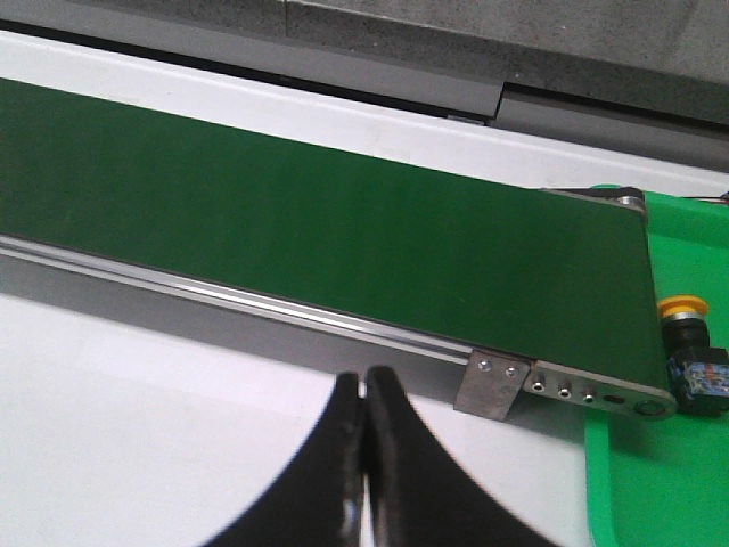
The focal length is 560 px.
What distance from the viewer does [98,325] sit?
1.282ft

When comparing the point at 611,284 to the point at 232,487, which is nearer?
the point at 232,487

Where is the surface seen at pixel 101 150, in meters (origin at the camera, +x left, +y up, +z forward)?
(0.186, 0.078, 0.405)

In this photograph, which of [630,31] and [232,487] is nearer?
[232,487]

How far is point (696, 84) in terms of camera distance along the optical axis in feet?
1.629

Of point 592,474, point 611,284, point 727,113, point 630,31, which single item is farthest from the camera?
point 630,31

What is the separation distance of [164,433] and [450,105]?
1.380ft

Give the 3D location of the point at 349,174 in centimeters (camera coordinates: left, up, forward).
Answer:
(0.9, 6.2, 41.0)

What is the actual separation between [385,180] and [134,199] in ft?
0.567

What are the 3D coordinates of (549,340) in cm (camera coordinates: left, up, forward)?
(-10.9, -4.6, 32.7)

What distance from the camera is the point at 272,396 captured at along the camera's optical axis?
36.7 cm

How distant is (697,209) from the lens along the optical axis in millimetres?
475

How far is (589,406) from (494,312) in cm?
7.5

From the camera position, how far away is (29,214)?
359 mm

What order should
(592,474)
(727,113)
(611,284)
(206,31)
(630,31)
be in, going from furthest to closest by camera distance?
(206,31), (630,31), (727,113), (611,284), (592,474)

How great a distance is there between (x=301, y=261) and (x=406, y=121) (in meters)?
0.285

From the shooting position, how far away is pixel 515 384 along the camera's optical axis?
334 millimetres

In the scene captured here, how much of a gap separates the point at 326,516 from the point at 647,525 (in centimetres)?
33.6

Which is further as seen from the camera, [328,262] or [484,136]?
[484,136]

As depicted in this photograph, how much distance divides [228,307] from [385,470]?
0.283 metres

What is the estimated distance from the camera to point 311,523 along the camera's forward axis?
0.065 meters

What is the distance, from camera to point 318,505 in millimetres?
68

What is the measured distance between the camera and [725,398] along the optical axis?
0.359 m
